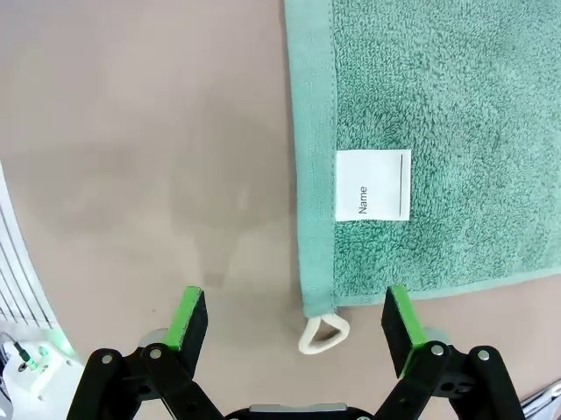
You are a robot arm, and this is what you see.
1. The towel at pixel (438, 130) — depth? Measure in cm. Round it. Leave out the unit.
13
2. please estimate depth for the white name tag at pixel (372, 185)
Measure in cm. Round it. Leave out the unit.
14
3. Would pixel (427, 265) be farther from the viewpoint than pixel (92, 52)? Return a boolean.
true
